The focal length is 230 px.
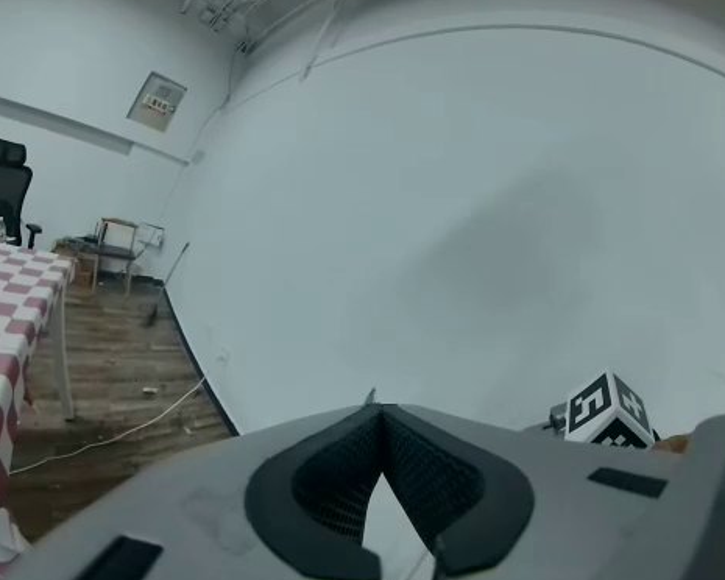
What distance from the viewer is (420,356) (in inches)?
22.64

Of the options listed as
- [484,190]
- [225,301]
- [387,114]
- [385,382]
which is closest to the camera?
[484,190]

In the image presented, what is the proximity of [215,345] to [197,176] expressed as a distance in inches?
73.18

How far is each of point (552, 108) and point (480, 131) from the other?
219 mm

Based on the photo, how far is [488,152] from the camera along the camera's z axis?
0.529 m

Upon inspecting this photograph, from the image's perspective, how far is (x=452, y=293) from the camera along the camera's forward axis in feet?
1.801

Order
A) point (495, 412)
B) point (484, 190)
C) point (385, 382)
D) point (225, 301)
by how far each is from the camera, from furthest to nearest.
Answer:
point (225, 301), point (385, 382), point (484, 190), point (495, 412)

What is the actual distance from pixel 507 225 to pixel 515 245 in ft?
0.177

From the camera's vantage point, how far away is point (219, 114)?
6.683 feet

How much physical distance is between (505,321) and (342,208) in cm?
62.1

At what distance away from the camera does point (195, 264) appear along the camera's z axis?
158.6 cm

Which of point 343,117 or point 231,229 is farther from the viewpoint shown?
point 231,229

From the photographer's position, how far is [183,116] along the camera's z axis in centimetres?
182.1

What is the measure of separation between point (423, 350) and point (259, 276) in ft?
2.633

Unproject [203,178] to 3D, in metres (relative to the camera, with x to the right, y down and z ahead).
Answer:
(-1.492, -1.037, 1.866)

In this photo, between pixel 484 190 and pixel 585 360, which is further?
pixel 484 190

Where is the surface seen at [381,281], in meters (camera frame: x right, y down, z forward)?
(0.053, -0.025, 0.668)

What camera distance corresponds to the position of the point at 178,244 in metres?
1.976

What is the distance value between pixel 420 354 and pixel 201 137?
305.4cm

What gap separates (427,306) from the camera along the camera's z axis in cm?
58.1

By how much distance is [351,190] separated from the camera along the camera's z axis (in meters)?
0.780

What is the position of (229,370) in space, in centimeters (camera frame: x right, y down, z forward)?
(-69.4, 41.7, 111.3)

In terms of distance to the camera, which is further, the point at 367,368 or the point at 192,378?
the point at 192,378
